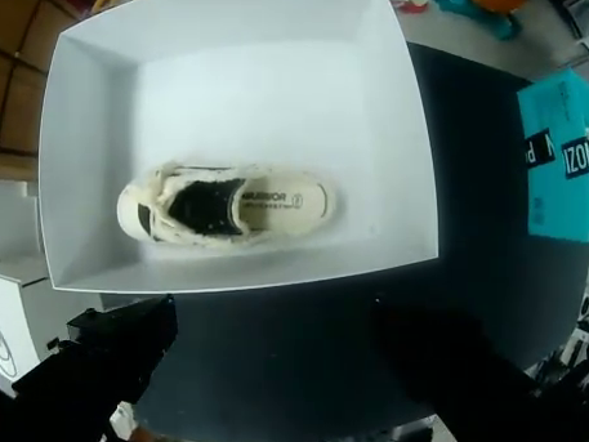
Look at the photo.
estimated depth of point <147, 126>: 12.5 inches
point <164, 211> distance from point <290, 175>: 5.8 inches
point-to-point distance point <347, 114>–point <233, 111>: 5.9 inches
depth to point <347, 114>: 13.4 inches
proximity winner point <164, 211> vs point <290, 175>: point <164, 211>
